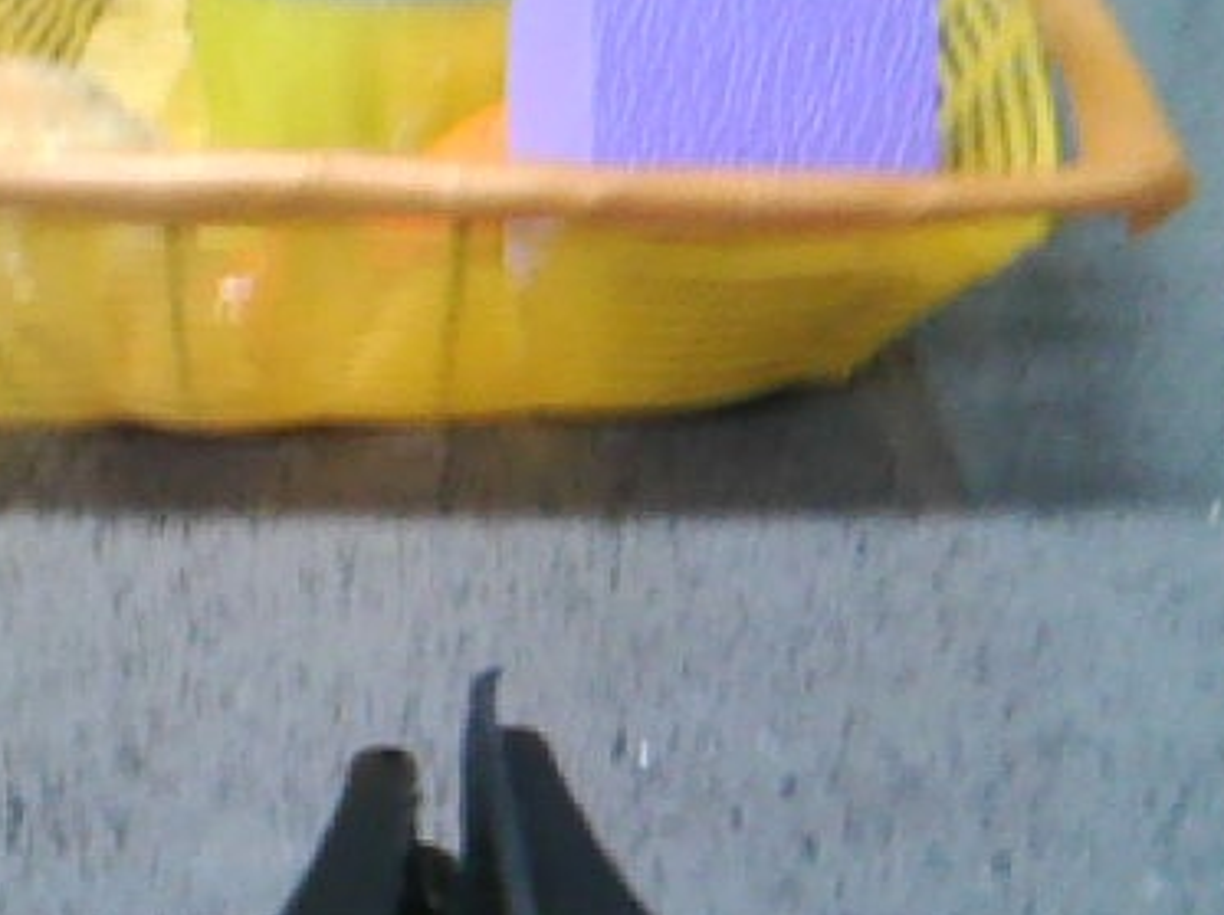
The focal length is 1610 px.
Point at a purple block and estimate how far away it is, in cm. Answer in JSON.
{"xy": [707, 18], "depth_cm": 26.3}
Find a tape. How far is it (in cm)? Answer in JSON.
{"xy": [349, 27], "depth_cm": 34.8}
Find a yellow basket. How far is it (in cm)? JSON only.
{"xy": [211, 290], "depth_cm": 26.5}
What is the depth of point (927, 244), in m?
0.258
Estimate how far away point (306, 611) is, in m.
0.259
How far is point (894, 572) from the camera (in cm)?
26.1
